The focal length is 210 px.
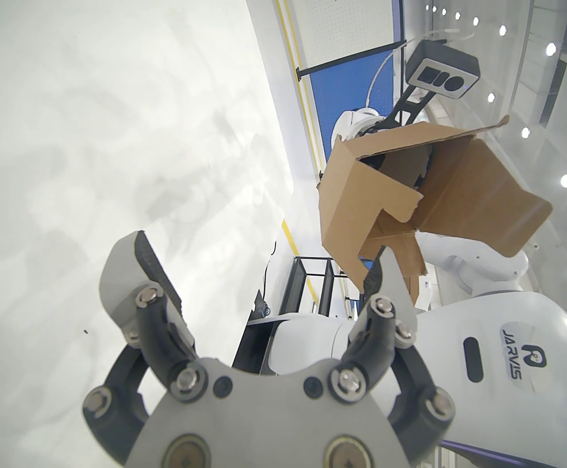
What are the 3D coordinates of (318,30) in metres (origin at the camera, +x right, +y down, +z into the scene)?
(0.528, -2.285, 2.205)

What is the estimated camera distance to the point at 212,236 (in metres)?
0.35

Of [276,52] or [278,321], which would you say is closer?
[278,321]

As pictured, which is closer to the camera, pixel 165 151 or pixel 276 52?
pixel 165 151

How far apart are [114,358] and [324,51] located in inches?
126.72

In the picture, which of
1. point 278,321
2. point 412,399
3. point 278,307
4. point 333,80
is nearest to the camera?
point 412,399

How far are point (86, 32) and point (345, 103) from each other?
10.128ft

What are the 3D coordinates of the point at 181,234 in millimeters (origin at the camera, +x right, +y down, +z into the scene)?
(-123, -5, 290)

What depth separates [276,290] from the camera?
200.0 cm

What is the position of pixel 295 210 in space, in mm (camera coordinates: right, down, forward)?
(295, -326, 2533)

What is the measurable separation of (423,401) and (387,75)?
10.308 ft

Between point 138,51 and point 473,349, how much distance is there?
0.62 meters

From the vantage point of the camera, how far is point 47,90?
0.501 feet

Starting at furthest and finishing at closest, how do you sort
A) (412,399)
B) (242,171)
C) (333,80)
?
(333,80), (242,171), (412,399)

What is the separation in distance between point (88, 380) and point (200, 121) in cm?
34.5

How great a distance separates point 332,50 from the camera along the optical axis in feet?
7.59

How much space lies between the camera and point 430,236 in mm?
516

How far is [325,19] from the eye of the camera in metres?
2.11

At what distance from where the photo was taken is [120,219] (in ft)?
0.71

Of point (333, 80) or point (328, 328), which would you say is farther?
point (333, 80)

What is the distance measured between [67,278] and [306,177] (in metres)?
3.02

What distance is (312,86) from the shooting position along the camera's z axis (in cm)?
261.2

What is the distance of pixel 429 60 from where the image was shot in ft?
0.62
